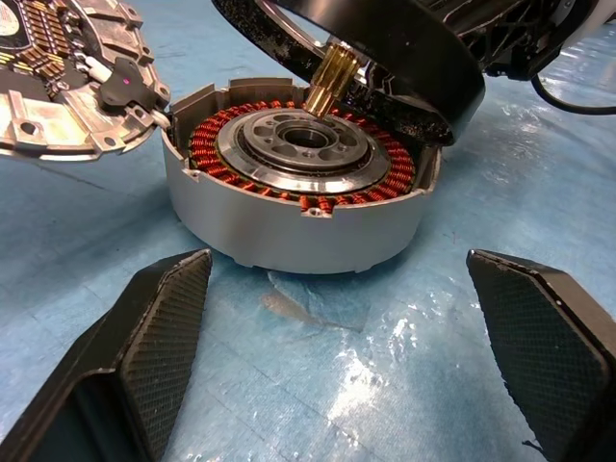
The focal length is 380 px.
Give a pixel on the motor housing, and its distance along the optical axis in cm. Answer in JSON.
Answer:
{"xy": [289, 231], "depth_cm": 9.8}

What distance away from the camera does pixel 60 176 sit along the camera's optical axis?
0.14m

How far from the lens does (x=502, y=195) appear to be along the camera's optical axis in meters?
0.18

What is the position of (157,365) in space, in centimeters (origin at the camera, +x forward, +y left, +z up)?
(6.8, 2.7, -2.3)

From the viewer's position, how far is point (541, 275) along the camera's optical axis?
0.07m

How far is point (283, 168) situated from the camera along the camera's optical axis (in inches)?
4.42

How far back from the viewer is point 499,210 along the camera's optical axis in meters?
0.17

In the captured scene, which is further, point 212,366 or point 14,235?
point 14,235

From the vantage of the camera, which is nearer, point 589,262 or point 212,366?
point 212,366

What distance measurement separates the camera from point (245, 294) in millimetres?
110

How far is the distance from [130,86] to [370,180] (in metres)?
0.07

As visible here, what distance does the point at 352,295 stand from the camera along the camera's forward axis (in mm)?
116

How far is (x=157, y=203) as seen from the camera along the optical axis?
0.13 m

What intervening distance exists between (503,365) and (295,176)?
0.07 meters

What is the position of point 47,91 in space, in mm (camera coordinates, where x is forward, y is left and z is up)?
(91, 64, 36)

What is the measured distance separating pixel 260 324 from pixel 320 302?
0.064 ft

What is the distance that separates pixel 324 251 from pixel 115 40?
0.295ft

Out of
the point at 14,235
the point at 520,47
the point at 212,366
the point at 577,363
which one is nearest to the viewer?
the point at 577,363
